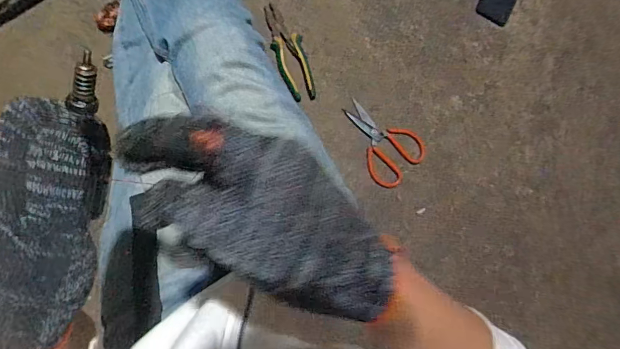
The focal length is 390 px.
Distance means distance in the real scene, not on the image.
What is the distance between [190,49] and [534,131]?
68.7 cm

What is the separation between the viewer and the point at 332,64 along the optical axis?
0.776m

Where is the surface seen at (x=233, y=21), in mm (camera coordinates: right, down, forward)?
(-99, -196, 495)

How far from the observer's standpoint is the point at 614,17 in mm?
763

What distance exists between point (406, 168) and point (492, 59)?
284 mm

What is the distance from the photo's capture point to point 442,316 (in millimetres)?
308

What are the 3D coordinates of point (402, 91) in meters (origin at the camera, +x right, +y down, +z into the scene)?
(0.188, -0.170, 0.798)

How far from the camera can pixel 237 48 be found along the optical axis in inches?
18.92

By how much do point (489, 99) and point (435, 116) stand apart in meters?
0.116

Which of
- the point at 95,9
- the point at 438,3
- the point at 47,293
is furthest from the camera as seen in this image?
the point at 438,3

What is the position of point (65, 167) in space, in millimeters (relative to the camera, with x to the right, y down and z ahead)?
(-116, -3, 183)

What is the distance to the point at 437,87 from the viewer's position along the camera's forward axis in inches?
31.70

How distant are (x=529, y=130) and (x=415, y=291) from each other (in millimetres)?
624

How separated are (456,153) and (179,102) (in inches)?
21.85

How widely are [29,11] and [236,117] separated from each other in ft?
1.715

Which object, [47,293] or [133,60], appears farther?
[133,60]

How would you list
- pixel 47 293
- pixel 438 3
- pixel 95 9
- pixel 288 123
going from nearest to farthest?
pixel 47 293
pixel 288 123
pixel 95 9
pixel 438 3

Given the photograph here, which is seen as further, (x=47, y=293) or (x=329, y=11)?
(x=329, y=11)

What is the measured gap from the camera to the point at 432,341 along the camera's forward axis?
1.000 feet

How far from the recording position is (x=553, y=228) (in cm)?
90.3

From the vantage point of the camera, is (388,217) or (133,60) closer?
(133,60)

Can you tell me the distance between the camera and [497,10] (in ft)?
2.589

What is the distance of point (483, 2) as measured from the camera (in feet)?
2.593
